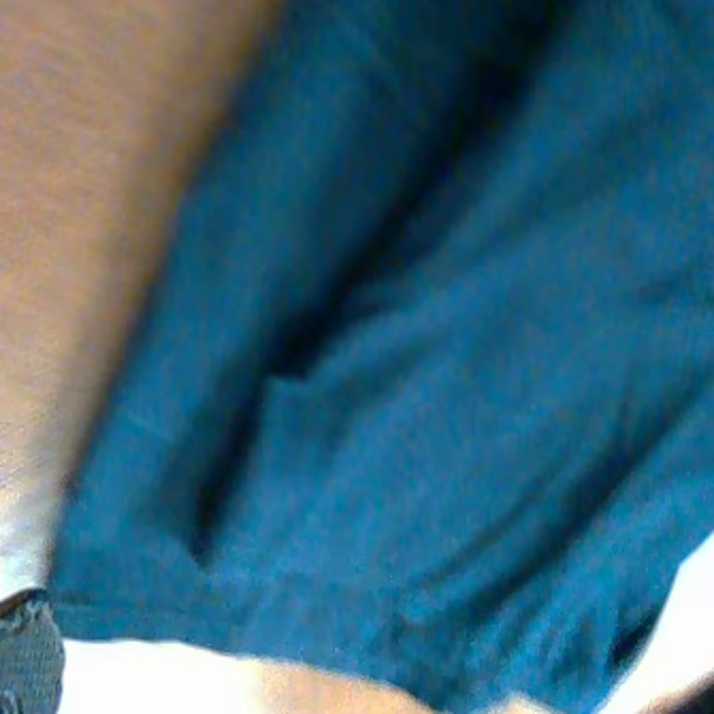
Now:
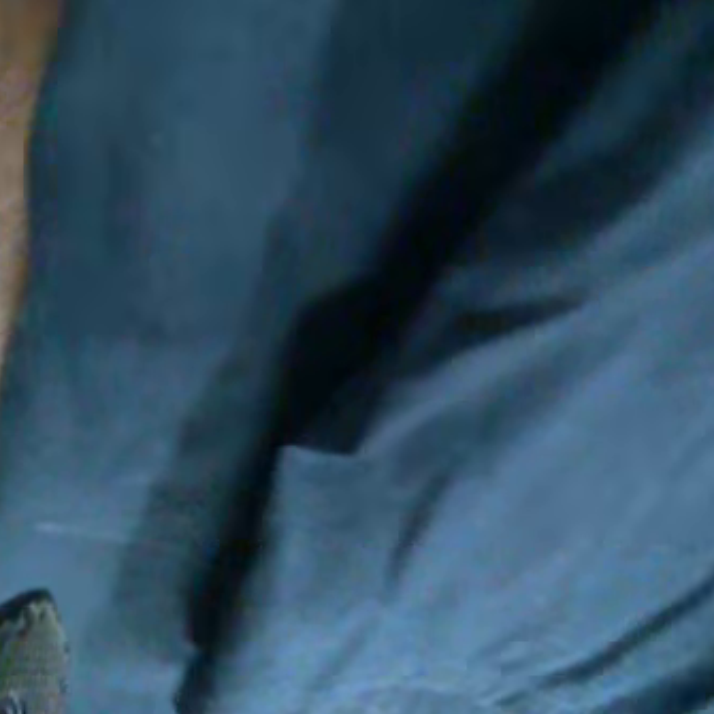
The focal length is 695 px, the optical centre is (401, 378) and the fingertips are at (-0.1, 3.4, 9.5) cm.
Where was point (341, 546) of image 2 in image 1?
[296, 446]
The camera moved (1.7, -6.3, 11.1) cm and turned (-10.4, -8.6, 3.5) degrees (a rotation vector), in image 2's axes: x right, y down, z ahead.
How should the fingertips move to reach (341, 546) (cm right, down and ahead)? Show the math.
Match in image 1: (296, 446)
Lens distortion: small
With the camera's turn undone = (296, 446) rotated by (10.4, 8.6, -3.5) degrees = (402, 322)
Disparity in y = 322 - 546 = -224 px
Pixels from centre = 322 - 378 = -56 px
Depth = (focal length × move down - pixels from centre × move ahead) / disparity = (695 × (-6.3) - (-56) × 11.1) / (-224) = (-4378.5 - (-621.6)) / (-224) = -3756.9 / (-224) = 16.8 cm
Right of the camera = (x - centre x) × depth / focal length = (341 - 401) × 16.8 / 695 = -1.5 cm
Down from the camera = (y - centre y) × depth / focal length = (546 - 378) × 16.8 / 695 = 4.1 cm
From the fingertips = (right, down, depth) - fingertips = (-1.5, 4.1, 16.8) - (-0.1, 3.4, 9.5) = (-1.4, 0.7, 7.3) cm
Between the fingers? no
